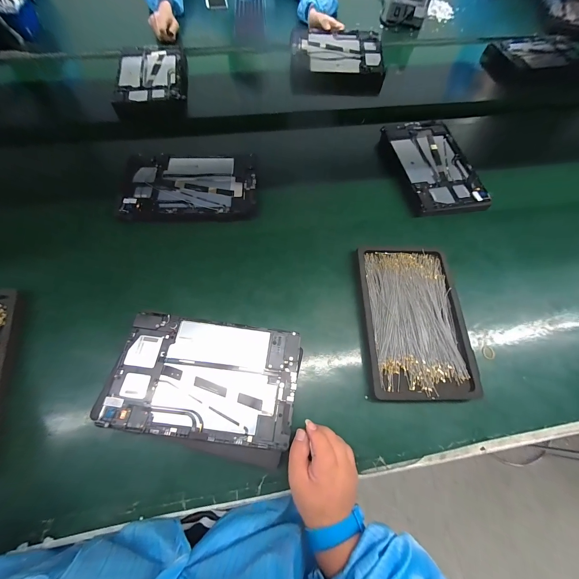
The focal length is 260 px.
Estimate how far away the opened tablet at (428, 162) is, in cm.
55.5
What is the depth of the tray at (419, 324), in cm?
41.4
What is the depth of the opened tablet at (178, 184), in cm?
50.5
